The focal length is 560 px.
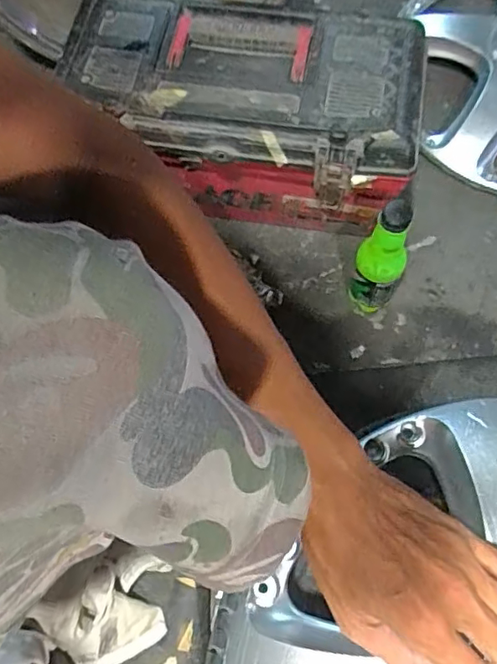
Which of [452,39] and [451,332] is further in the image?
[452,39]

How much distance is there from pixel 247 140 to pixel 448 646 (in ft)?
1.608

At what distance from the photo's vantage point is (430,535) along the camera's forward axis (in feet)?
1.033

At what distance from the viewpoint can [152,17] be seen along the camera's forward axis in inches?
25.40

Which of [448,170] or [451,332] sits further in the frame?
[448,170]

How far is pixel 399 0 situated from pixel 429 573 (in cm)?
91.9

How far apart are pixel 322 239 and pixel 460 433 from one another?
39.9cm

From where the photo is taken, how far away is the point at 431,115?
827 millimetres

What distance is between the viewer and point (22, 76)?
0.927ft

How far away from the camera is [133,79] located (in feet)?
2.015

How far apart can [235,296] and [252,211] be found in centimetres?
45.1

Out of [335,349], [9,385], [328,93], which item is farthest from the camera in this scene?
[335,349]

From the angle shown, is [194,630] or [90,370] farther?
[194,630]

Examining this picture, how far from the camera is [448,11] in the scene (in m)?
0.831

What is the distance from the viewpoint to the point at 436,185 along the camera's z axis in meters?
0.773

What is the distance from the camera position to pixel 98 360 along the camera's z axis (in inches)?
6.27

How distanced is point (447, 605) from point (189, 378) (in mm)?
207

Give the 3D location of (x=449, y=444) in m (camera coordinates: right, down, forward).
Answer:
(0.157, 0.088, 0.434)

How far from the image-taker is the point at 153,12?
649 mm

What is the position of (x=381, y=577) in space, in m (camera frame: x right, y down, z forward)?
(0.071, 0.131, 0.301)

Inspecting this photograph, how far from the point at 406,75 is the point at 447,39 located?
286 millimetres

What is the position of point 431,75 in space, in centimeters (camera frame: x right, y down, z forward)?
(29.0, -40.7, 86.4)

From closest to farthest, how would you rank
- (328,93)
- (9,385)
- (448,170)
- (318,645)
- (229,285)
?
1. (9,385)
2. (229,285)
3. (318,645)
4. (328,93)
5. (448,170)
